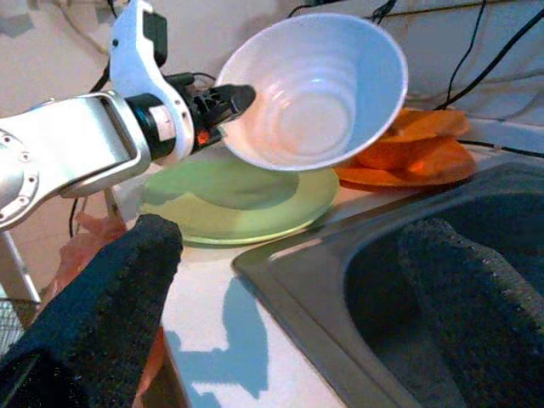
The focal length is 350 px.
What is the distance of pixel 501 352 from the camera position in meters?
0.064

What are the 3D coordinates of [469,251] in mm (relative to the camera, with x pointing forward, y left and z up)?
(77, -46, -12)

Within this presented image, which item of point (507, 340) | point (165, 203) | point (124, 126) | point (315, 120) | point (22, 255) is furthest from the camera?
point (22, 255)

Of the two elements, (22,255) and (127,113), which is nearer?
(127,113)

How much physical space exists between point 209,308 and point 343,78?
23.7cm

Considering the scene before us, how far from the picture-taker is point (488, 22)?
0.459m

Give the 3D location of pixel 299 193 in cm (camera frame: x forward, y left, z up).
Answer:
(38.5, -3.5, 0.7)

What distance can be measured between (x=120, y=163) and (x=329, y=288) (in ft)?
0.566

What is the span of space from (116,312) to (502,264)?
80 mm

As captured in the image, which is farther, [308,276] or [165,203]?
[165,203]

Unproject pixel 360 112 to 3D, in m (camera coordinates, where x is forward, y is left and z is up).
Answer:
(0.309, -0.083, 0.079)

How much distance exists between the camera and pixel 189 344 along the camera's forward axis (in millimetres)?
216

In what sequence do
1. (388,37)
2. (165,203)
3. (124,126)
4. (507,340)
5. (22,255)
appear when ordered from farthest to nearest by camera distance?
(22,255) → (165,203) → (388,37) → (124,126) → (507,340)

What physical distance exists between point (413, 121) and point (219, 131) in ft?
1.087

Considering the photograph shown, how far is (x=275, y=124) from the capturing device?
0.346m

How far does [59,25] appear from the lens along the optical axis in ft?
2.190

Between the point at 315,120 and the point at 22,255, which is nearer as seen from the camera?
the point at 315,120

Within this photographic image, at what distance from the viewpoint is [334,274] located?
10.53 inches

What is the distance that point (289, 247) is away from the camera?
30.1 cm

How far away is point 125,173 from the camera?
0.790 ft

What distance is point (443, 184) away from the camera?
0.401 meters

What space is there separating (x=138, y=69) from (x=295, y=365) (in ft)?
0.743

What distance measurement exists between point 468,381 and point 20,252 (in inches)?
38.35
